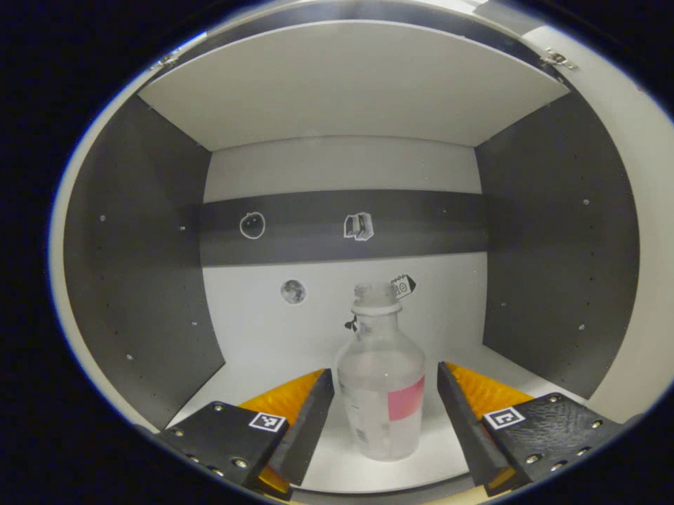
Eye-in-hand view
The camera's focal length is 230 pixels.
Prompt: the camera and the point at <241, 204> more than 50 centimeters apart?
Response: no

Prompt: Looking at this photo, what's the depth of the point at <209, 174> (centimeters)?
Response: 33.6 centimeters

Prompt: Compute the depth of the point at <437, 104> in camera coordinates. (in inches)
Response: 8.9 inches

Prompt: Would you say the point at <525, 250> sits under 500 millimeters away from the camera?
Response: yes

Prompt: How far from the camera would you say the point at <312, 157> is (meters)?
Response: 0.338 meters

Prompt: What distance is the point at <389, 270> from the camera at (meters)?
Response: 0.348 meters

